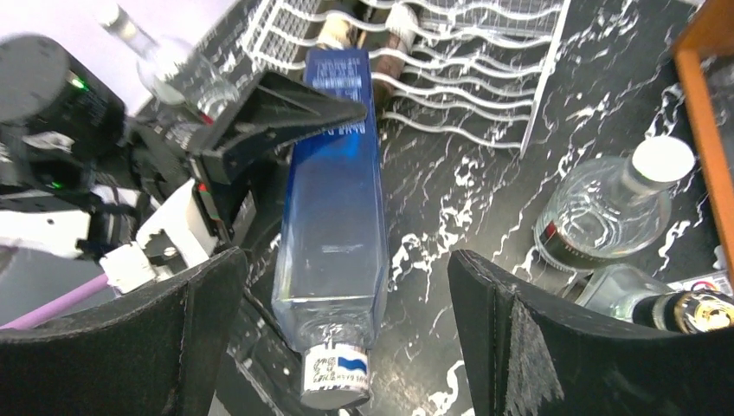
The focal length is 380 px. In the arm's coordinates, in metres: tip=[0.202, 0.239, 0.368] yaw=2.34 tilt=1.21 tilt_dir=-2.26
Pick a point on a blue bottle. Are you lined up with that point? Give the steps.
Blue bottle: at (330, 290)
Spot straight below the gripper: (378, 275)
Error right in the picture ≈ -0.023 m
Error up in the picture ≈ -0.008 m
Picture right, in the arm's axes = (cos(yaw), sin(yaw)) = (cos(2.34), sin(2.34)) = (-0.696, 0.718)
Picture up, in the arm's axes = (-sin(yaw), cos(yaw)) = (-0.718, -0.696)
Move = error right * picture right + error up * picture up = -0.023 * (-0.696, 0.718) + (-0.008) * (-0.718, -0.696) = (0.022, -0.011) m
New position = tip + move = (0.202, 0.239) + (0.022, -0.011) = (0.224, 0.228) m
Length of the move = sqrt(0.022^2 + (-0.011)^2) = 0.025 m
Lined up (within 0.02 m)? 0.025 >= 0.02, so no
